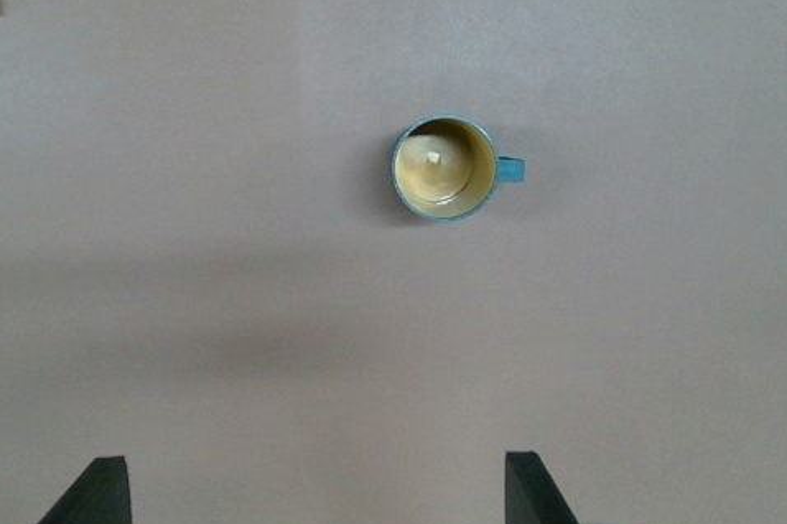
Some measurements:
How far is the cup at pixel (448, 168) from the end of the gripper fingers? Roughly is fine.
Around 44 cm.
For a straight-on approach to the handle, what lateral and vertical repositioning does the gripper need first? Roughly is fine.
Right: 15 cm and up: 7 cm.
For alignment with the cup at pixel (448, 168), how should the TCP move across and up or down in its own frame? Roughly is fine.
Right: 10 cm and up: 7 cm.
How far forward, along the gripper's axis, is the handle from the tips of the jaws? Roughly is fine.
Around 41 cm.
